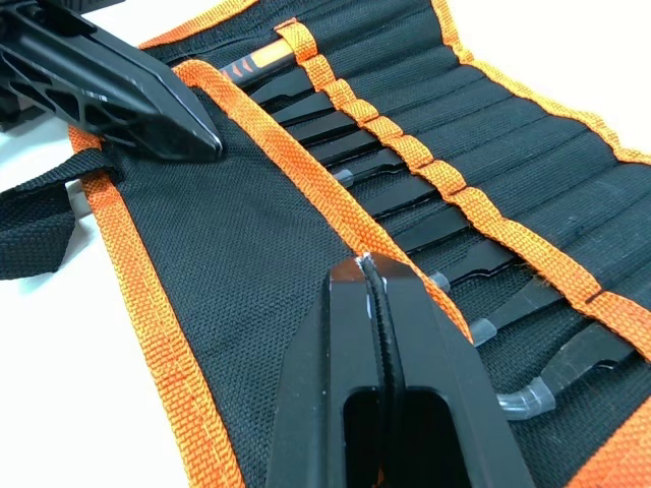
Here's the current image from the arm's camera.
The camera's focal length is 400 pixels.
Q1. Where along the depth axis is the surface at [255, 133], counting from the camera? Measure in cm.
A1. 14.0 cm

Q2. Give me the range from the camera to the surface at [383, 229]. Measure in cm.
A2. 11.8 cm

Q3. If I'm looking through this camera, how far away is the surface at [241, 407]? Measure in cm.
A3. 8.6 cm

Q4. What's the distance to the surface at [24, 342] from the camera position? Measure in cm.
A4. 9.8 cm

